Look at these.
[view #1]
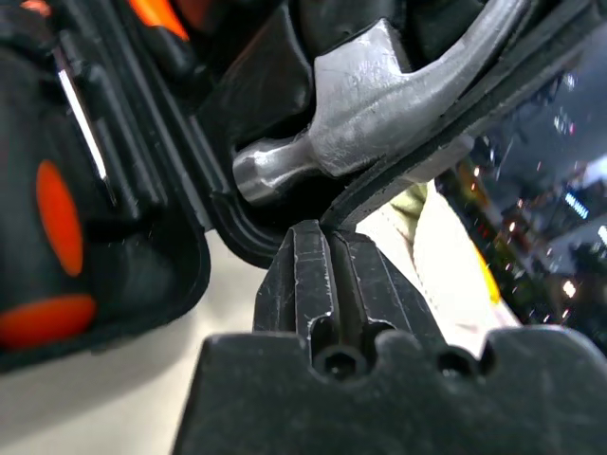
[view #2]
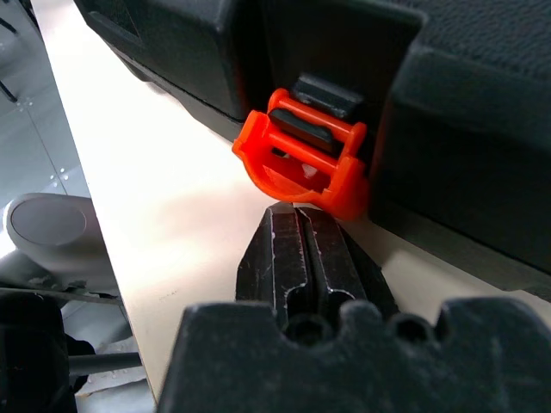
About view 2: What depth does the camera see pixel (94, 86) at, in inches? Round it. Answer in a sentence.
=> It's 6 inches away.
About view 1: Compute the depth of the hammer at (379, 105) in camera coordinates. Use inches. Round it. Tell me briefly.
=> Maybe 4 inches.
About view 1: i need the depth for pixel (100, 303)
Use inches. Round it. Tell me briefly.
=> Roughly 4 inches from the viewpoint.
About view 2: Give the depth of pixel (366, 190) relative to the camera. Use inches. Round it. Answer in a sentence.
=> The depth is 3 inches.
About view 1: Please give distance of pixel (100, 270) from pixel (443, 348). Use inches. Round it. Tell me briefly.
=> About 4 inches.
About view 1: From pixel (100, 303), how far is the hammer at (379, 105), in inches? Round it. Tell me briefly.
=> Somewhere around 4 inches.
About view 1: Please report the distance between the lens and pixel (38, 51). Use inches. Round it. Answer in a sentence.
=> It's 5 inches away.
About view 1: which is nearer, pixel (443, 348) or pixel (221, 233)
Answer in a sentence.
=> That would be pixel (443, 348).
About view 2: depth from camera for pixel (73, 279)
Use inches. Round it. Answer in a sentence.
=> Its depth is about 11 inches.
